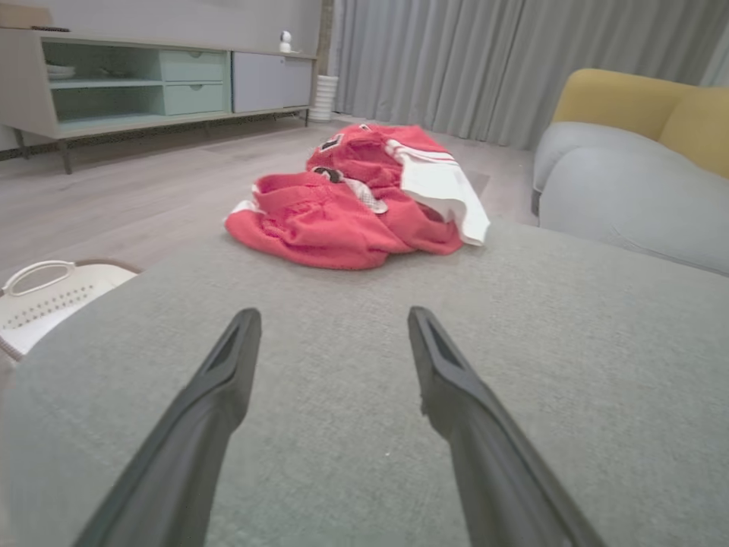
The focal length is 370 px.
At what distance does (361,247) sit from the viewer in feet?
0.964

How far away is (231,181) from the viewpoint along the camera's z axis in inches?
63.65

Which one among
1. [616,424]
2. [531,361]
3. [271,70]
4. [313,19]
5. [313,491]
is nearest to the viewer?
[313,491]

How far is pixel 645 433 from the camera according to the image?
20.3cm

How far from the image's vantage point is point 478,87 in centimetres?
343.9

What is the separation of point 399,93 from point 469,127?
750mm

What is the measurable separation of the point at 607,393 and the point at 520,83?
3711mm

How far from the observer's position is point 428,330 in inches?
3.80

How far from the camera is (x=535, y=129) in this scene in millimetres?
3392

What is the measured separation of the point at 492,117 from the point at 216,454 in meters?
3.888

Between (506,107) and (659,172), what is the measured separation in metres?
2.730

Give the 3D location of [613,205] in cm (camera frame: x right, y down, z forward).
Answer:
(49.1, -13.4, 77.4)

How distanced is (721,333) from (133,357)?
418 millimetres

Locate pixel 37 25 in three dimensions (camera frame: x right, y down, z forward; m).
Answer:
(-1.263, -0.970, 1.312)

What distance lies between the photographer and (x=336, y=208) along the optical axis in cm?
33.4

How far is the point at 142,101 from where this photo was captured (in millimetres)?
1766

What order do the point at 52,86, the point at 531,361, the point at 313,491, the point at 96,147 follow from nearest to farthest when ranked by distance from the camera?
the point at 313,491 → the point at 531,361 → the point at 52,86 → the point at 96,147

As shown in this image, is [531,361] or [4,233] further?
[4,233]

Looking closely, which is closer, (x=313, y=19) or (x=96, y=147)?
(x=96, y=147)

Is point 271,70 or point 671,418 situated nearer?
point 671,418

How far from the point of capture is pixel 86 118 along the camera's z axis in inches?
60.06

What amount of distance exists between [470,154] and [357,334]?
294.8 centimetres

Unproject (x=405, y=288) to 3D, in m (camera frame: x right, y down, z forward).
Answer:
(0.032, 0.012, 0.294)
